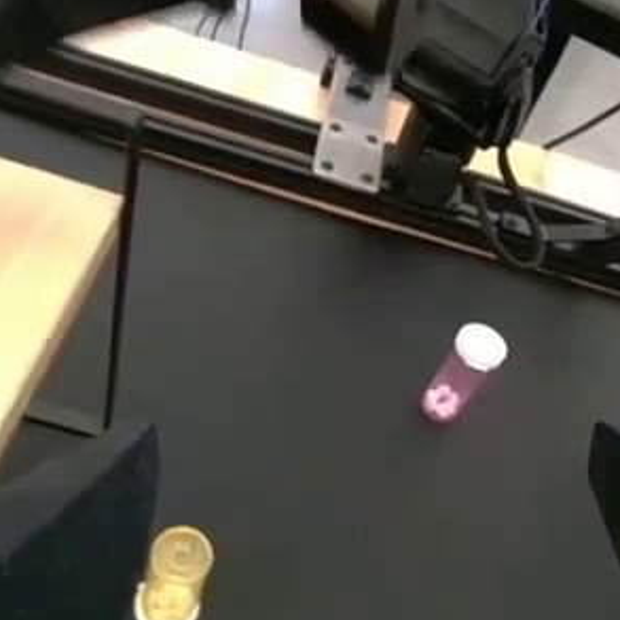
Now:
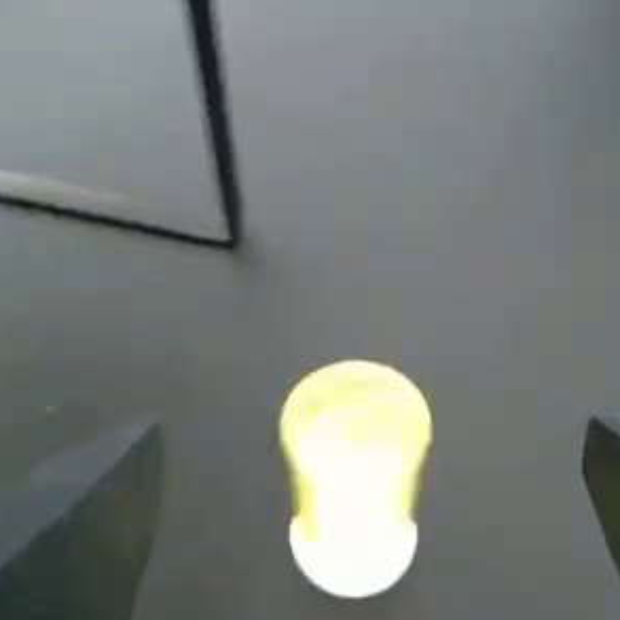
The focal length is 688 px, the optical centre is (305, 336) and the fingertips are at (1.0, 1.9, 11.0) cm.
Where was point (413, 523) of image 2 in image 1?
[198, 603]
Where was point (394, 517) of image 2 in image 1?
[193, 599]
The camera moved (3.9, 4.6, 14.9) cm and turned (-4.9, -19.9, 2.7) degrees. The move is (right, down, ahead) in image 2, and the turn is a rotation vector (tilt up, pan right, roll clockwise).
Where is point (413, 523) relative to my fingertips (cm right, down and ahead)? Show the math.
Match in image 1: (198, 603)
Lens distortion: small
Without the rotation = (198, 603) rotated by (4.9, 19.9, -2.7) degrees = (450, 538)
Disparity in x = 450 − 413 = 37 px
Pixels from centre = 450 − 305 = 145 px
Depth = (focal length × move right − pixels from centre × move ahead) ÷ disparity = (688 × 3.9 − 145 × 14.9) ÷ 37 = (2683.2 − 2160.5) ÷ 37 = 522.7 ÷ 37 = 14.1 cm
Right of the camera = (x − centre x) × depth ÷ focal length = (413 − 305) × 14.1 ÷ 688 = 2.2 cm
Down from the camera = (y − centre y) × depth ÷ focal length = (523 − 336) × 14.1 ÷ 688 = 3.8 cm
From the fingertips = (right, down, depth) − fingertips = (2.2, 3.8, 14.1) − (1.0, 1.9, 11.0) = (1.2, 1.9, 3.1) cm
Between the fingers? no
